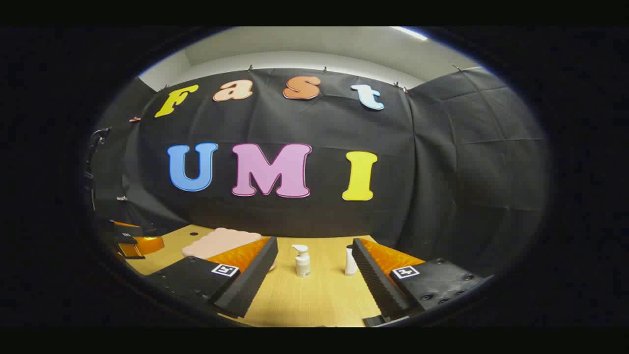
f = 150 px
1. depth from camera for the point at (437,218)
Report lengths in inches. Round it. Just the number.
24
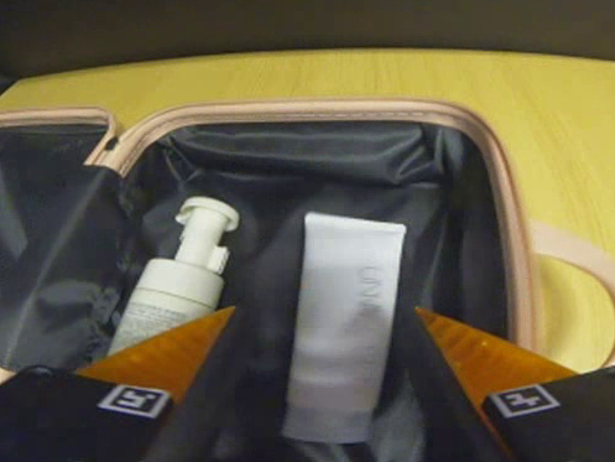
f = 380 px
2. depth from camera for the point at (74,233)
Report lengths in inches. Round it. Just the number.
7
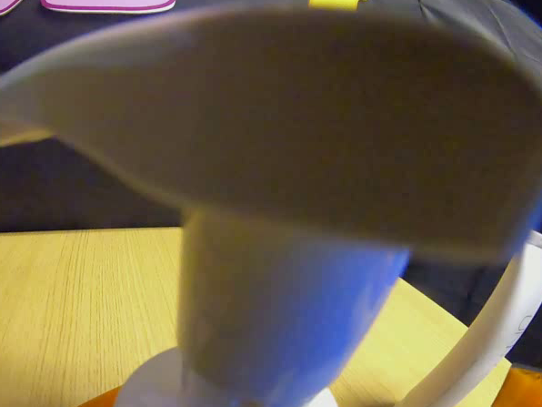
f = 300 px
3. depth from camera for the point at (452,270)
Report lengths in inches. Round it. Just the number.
22
